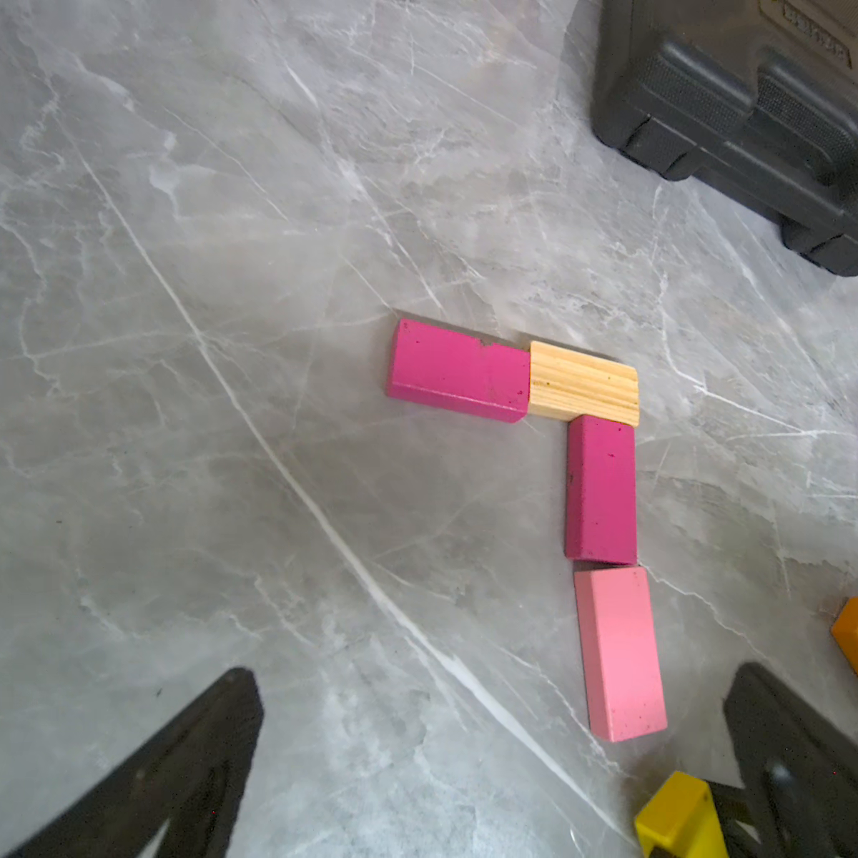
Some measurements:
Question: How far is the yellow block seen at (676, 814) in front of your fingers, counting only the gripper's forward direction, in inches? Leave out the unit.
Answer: 1.5

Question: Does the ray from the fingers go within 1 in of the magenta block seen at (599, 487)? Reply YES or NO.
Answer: NO

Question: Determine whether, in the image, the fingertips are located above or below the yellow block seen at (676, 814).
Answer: above

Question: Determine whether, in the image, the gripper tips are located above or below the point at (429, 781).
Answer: above

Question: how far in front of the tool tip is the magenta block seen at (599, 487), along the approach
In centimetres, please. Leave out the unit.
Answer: 11.7

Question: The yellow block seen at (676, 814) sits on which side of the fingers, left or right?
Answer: right

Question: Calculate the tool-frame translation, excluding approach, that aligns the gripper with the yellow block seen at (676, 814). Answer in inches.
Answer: right 2.8; down 4.6

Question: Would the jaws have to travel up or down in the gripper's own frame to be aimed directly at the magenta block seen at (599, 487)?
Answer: down

